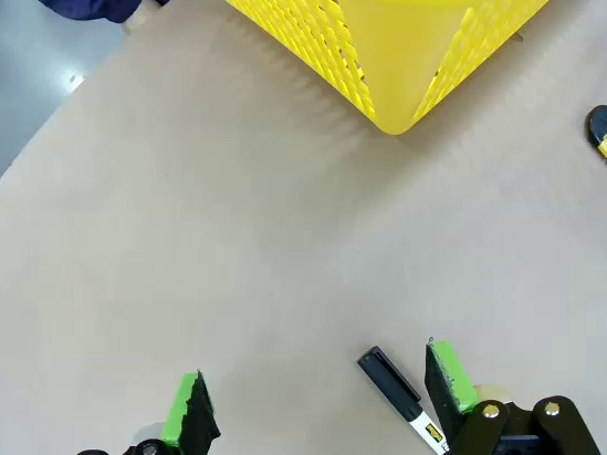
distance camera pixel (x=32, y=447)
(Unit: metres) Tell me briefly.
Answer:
0.262 m, roughly.
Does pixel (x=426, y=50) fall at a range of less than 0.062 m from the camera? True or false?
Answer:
False.
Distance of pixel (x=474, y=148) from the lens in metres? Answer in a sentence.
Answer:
That's 0.245 m.
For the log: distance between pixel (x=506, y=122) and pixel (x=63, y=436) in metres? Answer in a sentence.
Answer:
My estimate is 0.418 m.
